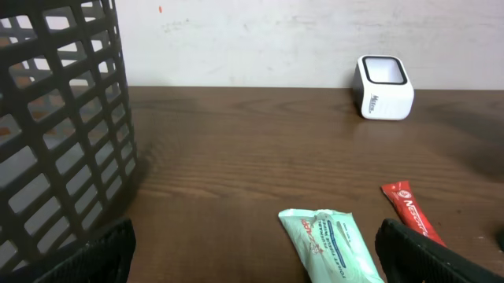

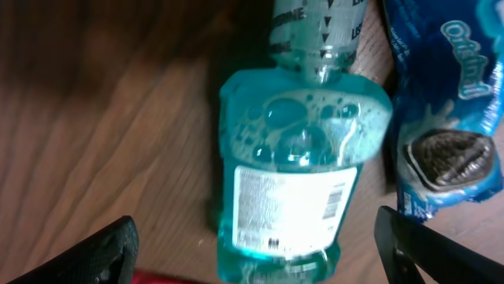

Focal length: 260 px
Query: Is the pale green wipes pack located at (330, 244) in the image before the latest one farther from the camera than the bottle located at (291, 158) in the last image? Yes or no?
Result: yes
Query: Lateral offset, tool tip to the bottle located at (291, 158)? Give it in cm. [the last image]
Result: right 2 cm
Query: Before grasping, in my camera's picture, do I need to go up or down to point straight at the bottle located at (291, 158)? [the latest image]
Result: up
